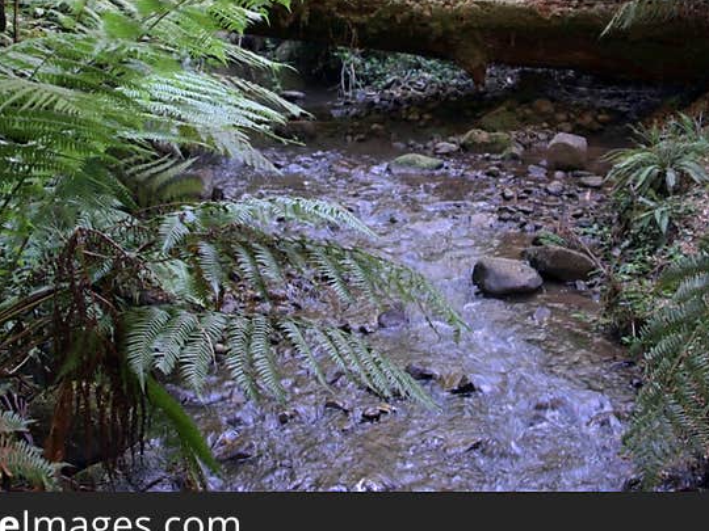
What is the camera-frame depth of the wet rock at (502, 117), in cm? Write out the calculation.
Edge pixels: (477, 121), (521, 124)
Real span across the line of sight ≈ 31.6 cm
Span in pixels = sqrt((521 - 477)^2 + (124 - 121)^2) = 44 px
Focal length ≈ 830 px
Depth = focal length * real span / span in pixels = 830 * 31.6 / 44 = 596.1 cm
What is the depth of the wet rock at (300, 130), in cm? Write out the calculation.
Edge pixels: (283, 128), (318, 132)
Real span across the line of sight ≈ 25.2 cm
Span in pixels = sqrt((318 - 283)^2 + (132 - 128)^2) = 35 px
Depth = focal length * real span / span in pixels = 830 * 25.2 / 35 = 597.6 cm
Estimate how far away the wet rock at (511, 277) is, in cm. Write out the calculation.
Edge pixels: (471, 279), (543, 279)
Real span across the line of sight ≈ 31.4 cm
Span in pixels = 543 - 471 = 72 px
Depth = focal length * real span / span in pixels = 830 * 31.4 / 72 = 362.0 cm
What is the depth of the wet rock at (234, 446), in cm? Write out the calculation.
Edge pixels: (212, 447), (255, 447)
Real span across the line of sight ≈ 13.4 cm
Span in pixels = 255 - 212 = 43 px
Depth = focal length * real span / span in pixels = 830 * 13.4 / 43 = 258.7 cm
